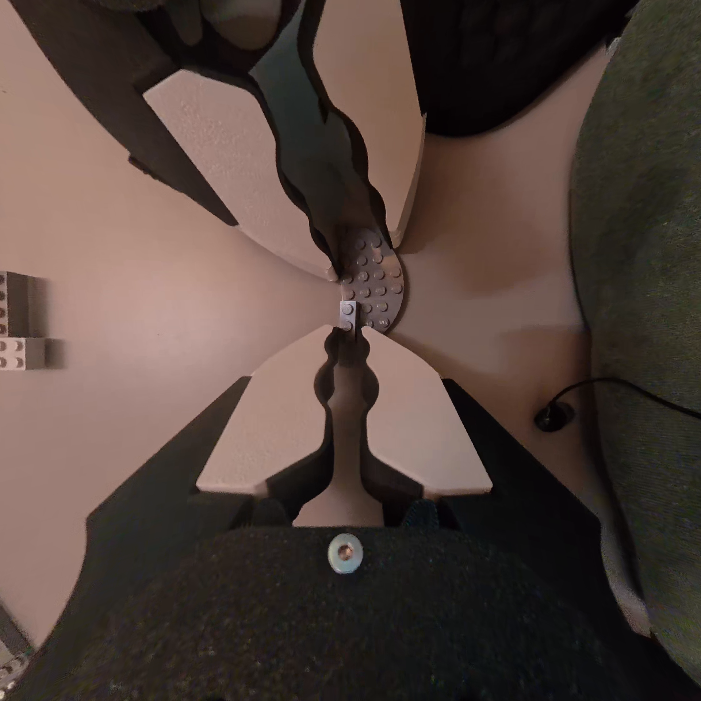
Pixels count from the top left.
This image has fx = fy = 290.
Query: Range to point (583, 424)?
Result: 15.8 centimetres or so.
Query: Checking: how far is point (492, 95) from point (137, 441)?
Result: Around 24.8 centimetres.
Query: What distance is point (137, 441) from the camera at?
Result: Looks like 15.7 centimetres.
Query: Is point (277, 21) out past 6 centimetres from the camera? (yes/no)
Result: Yes.
